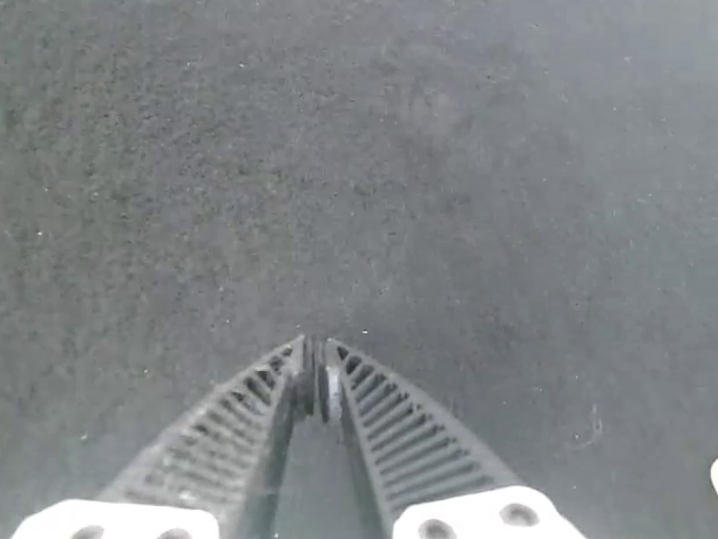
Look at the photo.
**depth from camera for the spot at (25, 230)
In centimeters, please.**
Maybe 16.9 cm.

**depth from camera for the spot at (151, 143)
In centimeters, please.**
18.7 cm or so.

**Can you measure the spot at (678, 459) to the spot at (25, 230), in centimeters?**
That's roughly 22.4 cm.

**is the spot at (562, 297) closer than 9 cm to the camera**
Nope

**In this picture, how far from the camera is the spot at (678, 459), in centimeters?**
Estimated at 17.4 cm.

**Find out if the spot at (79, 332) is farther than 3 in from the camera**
Yep

